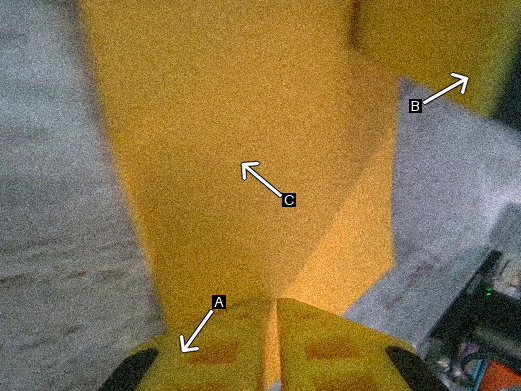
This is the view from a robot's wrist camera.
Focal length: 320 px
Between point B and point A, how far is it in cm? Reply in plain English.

They're about 8.0 cm apart.

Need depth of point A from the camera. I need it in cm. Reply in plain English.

I'd say 6.5 cm.

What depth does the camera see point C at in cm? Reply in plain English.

I'd say 7.3 cm.

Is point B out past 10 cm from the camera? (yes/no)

no

